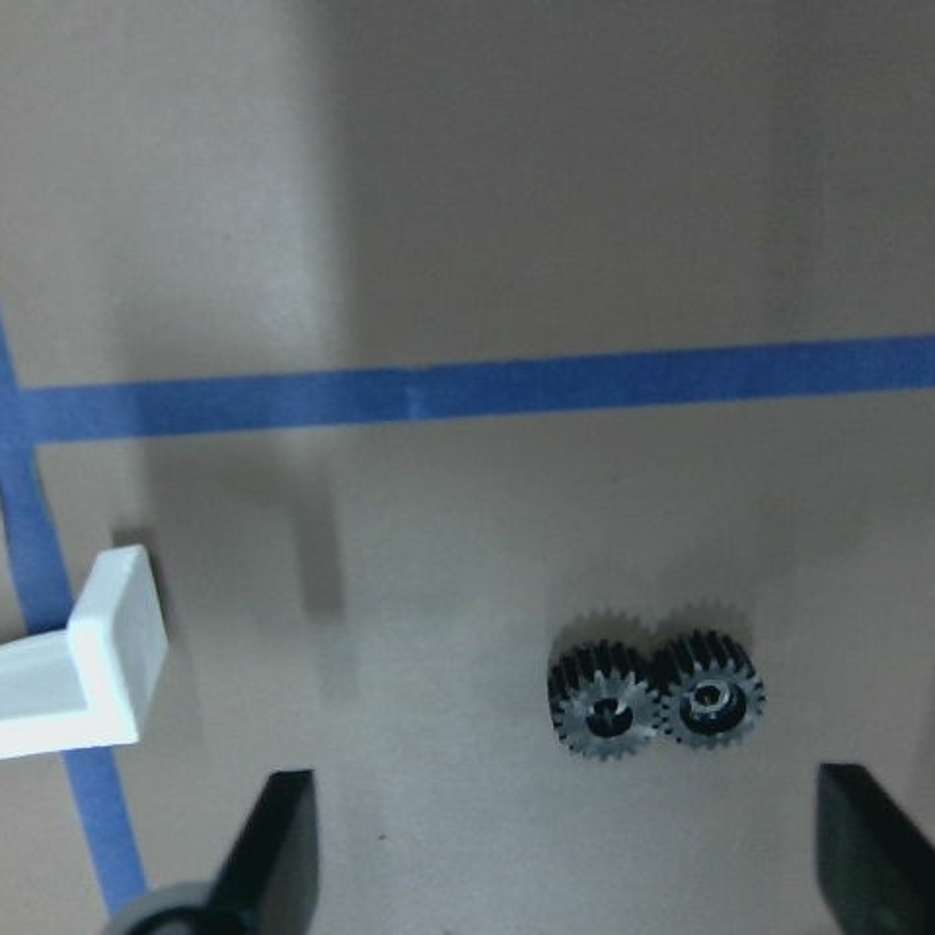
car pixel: no car in view
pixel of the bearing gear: (710, 692)
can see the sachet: false
